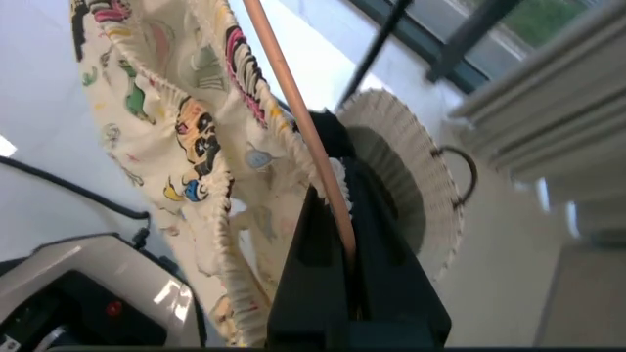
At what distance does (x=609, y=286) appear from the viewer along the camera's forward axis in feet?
3.533

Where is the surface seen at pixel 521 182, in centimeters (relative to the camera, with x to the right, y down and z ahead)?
(85.6, 3.1, 128.8)

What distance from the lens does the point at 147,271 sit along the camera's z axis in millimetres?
740

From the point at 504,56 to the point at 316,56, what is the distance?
2.467 feet

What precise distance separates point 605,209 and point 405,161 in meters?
0.920

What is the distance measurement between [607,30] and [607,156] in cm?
43.9

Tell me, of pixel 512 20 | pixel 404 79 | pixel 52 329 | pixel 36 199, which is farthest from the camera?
pixel 404 79

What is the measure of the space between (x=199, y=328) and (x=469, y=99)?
1209 mm

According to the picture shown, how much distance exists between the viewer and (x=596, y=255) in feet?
3.861

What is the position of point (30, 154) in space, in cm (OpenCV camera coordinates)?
(-87.1, -6.4, 96.7)

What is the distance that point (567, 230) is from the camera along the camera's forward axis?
131.4 cm

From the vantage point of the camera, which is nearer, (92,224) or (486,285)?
(92,224)

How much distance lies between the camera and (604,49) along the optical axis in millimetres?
816

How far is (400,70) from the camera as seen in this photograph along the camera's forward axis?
1.351 metres

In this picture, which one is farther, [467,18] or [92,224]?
[467,18]

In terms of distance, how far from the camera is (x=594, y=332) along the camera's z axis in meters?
1.027

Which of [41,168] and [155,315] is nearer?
[155,315]

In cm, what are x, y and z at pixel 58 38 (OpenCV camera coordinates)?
(-87.8, -47.1, 108.1)

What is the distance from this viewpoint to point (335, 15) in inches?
53.48

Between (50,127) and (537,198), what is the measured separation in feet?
6.014

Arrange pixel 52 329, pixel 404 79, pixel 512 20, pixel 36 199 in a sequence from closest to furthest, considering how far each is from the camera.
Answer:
pixel 52 329, pixel 36 199, pixel 512 20, pixel 404 79

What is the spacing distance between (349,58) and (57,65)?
41.56 inches

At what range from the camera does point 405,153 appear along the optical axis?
0.855 m
